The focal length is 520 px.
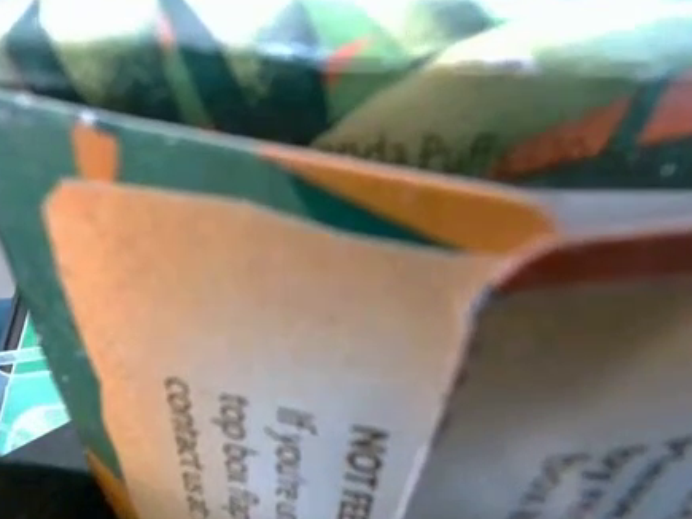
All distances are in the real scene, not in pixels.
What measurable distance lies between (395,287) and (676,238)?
0.83 inches

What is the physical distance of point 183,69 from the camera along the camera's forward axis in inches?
1.60

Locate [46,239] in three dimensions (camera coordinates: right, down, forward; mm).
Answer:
(-25, -2, 41)

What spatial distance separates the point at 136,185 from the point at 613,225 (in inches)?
1.43

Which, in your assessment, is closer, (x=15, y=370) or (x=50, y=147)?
(x=50, y=147)

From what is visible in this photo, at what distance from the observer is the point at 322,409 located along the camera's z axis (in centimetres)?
4.6

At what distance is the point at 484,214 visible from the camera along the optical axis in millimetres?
39

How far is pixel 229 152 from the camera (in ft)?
0.127

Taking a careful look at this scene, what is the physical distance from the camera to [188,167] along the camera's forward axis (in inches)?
1.53

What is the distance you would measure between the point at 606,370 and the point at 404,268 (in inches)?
0.79

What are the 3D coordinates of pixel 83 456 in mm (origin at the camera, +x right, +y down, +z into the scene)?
(-30, 23, 57)

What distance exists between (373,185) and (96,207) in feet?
0.072

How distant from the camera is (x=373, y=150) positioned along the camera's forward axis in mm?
40

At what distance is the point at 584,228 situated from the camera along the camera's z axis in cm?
3.9

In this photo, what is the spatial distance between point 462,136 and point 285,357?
0.91 inches

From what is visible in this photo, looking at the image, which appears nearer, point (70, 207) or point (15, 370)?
point (70, 207)

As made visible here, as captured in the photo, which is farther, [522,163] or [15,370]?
[15,370]

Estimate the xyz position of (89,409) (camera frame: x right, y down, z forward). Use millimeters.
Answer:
(-26, 15, 50)

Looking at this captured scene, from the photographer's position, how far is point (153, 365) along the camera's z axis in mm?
45

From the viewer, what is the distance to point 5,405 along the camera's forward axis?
35.3cm
